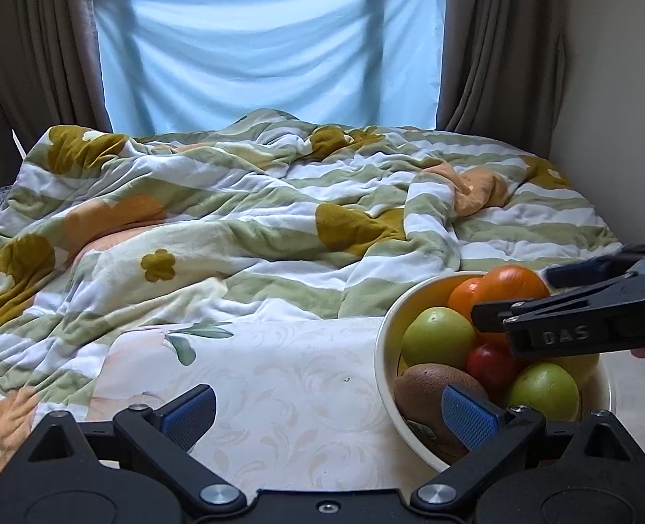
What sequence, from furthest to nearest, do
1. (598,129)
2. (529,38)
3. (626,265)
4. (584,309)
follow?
(529,38) > (598,129) > (626,265) > (584,309)

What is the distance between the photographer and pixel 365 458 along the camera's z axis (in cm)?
21.7

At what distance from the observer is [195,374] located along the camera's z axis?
0.885 ft

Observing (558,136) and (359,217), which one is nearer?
(359,217)

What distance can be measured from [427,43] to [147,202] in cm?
115.7

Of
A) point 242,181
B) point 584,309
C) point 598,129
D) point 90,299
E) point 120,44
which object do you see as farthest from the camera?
point 120,44

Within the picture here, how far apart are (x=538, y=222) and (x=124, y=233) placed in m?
0.910

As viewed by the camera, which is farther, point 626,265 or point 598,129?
point 598,129

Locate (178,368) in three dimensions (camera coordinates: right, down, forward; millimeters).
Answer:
(-118, 84, 274)

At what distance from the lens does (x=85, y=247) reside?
2.185 feet

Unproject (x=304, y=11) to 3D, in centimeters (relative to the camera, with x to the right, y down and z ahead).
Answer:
(-6.8, -91.4, 110.8)

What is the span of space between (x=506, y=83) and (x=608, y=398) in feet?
4.243

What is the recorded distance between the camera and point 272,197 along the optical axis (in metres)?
0.750

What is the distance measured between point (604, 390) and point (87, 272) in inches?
30.70

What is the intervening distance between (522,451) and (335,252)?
23.44 inches

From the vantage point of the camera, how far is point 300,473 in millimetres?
209

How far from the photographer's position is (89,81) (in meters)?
1.000

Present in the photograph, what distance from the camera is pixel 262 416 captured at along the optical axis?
24.4cm

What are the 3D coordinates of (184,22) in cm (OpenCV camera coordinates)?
(-50.2, -89.6, 108.1)

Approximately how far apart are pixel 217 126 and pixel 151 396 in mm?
1296

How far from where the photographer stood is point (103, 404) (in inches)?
9.52

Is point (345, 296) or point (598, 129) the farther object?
point (598, 129)

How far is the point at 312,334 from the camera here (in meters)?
0.306
